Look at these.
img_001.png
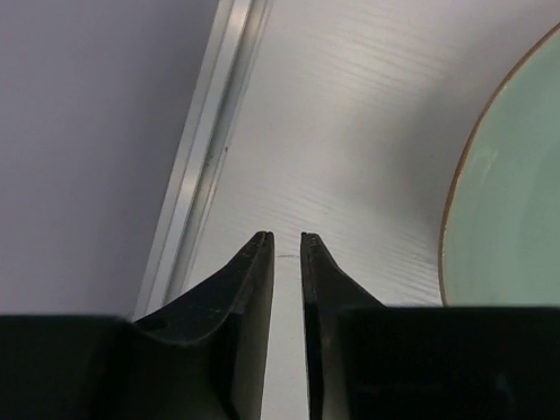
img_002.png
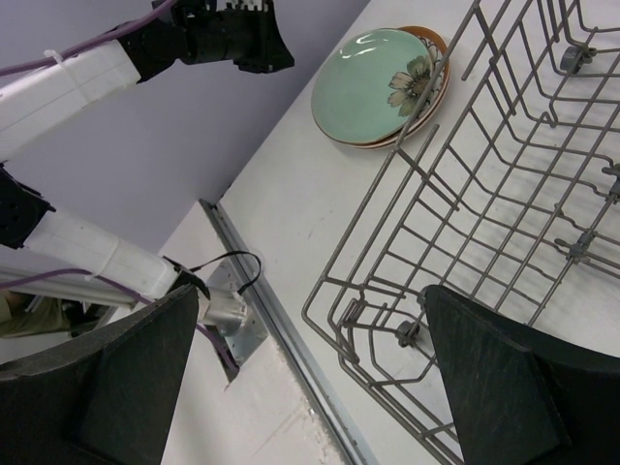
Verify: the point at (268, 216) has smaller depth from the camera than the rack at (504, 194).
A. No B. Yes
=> A
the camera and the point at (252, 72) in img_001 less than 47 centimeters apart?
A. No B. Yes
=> B
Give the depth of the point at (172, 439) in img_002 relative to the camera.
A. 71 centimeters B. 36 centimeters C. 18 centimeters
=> A
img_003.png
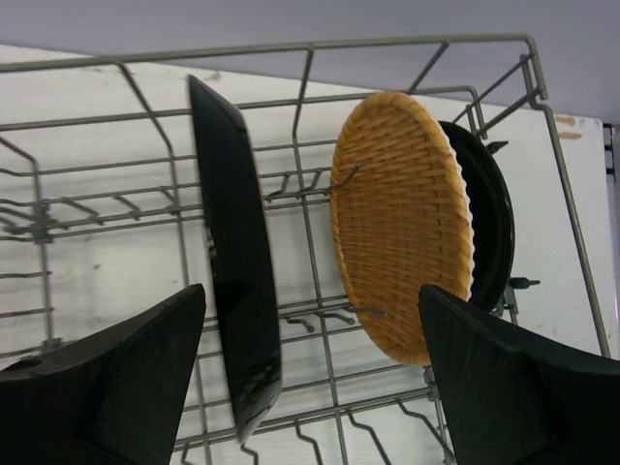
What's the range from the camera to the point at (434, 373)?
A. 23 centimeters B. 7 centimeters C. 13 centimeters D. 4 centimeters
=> C
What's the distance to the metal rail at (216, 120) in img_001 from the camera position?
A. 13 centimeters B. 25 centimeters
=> B
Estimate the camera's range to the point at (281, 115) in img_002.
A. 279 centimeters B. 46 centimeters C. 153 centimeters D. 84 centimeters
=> D
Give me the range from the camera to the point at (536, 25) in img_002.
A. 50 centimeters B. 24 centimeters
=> A
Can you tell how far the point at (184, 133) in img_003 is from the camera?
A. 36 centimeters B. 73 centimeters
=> A
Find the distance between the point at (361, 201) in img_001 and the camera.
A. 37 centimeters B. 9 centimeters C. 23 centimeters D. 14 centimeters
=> C
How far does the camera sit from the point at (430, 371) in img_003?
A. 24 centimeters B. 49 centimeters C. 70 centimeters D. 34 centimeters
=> D
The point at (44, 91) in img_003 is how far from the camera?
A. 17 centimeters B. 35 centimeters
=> B
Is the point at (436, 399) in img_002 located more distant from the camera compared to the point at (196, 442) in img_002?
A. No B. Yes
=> A
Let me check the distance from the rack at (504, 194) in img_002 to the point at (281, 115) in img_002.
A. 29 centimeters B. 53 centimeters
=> B
